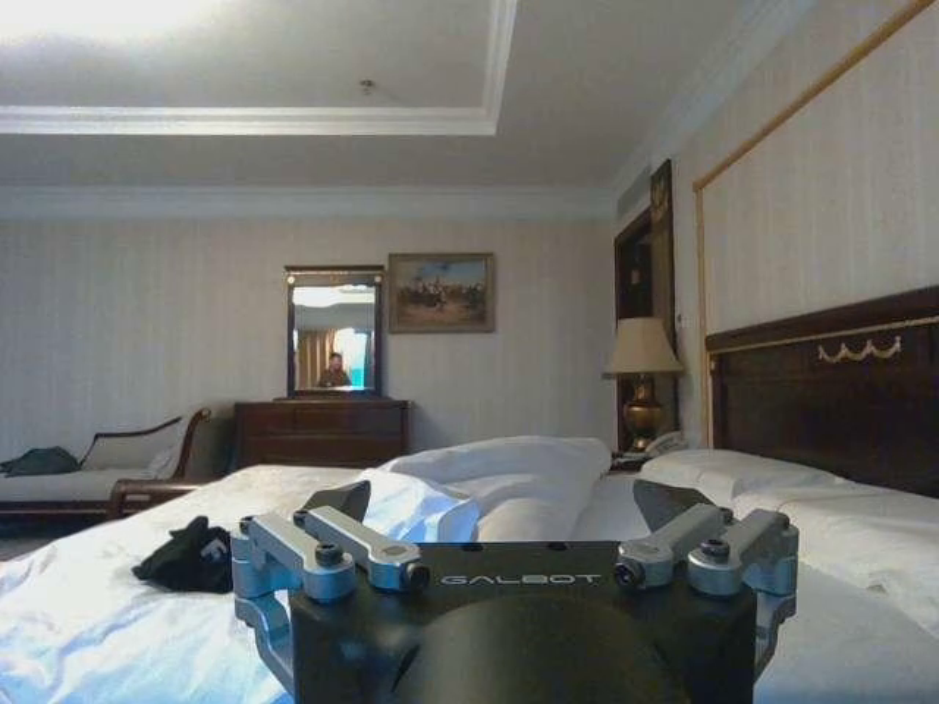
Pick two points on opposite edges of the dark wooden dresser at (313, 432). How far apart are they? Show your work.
Physical size ≈ 111.7 cm
Endpoints: (236, 432), (408, 432)
Size in the image = 408 − 236 = 172 px
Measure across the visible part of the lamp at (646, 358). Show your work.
Physical size ≈ 58.7 cm
Endpoints: (629, 427), (656, 319)
Size in the image = √((656 − 629)² + (427 − 319)²) = 111 px
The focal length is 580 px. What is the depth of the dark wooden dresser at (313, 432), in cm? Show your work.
Distance = focal length × physical size ÷ size in the image = 580 × 111.7 ÷ 172 = 376.7 cm
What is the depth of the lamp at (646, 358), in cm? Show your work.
Distance = focal length × physical size ÷ size in the image = 580 × 58.7 ÷ 111 = 306.7 cm
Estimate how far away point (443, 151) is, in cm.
366.9
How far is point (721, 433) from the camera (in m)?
2.54
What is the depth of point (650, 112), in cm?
320.3
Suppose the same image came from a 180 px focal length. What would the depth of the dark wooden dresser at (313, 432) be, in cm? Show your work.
Distance = focal length × physical size ÷ size in the image = 180 × 111.7 ÷ 172 = 116.9 cm
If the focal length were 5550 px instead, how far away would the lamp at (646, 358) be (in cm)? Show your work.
Distance = focal length × physical size ÷ size in the image = 5550 × 58.7 ÷ 111 = 2935.0 cm
